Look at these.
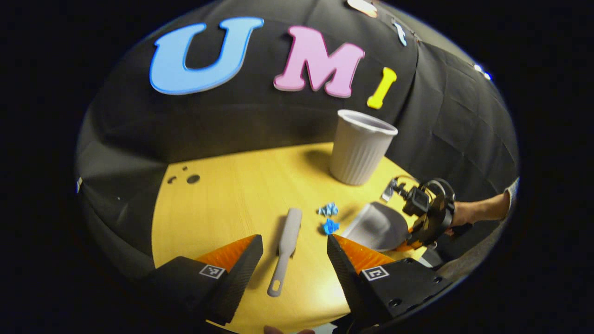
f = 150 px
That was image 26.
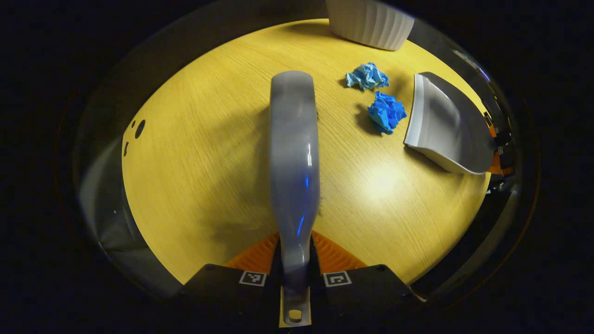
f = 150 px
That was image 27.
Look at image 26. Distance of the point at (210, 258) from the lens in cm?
8.1 cm

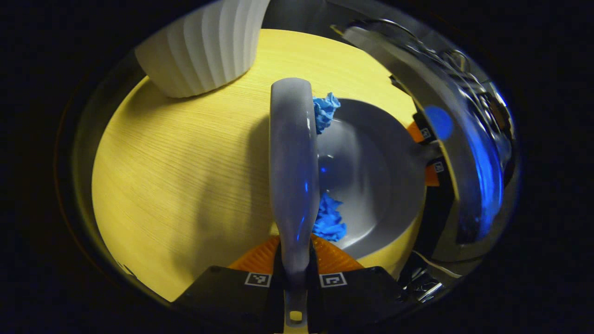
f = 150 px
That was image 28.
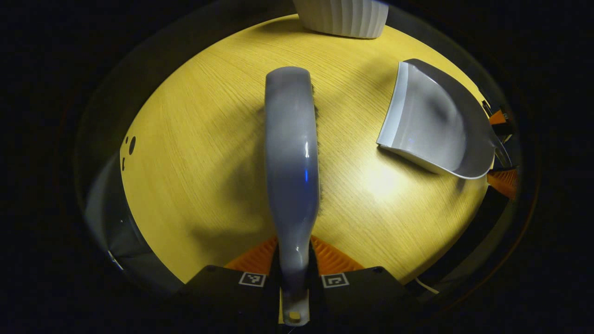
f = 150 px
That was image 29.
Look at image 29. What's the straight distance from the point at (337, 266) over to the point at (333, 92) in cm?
18.7 cm

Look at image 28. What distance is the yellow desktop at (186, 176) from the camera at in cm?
15.4 cm

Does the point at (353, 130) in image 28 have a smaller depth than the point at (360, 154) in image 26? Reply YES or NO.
YES

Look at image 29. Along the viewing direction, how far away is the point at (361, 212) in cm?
14.4 cm

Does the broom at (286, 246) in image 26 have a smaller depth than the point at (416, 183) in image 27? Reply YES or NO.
NO

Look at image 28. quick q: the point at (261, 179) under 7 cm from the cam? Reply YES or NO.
NO

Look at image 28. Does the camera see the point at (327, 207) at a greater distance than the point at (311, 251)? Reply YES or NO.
YES

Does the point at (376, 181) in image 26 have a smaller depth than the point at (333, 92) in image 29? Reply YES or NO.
NO

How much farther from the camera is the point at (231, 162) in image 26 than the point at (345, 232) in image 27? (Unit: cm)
42.7 cm

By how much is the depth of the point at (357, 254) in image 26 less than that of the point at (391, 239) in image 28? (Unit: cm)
4.0 cm

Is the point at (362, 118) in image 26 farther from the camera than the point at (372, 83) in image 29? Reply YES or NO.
YES

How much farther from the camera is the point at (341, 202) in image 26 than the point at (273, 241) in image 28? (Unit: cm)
36.3 cm

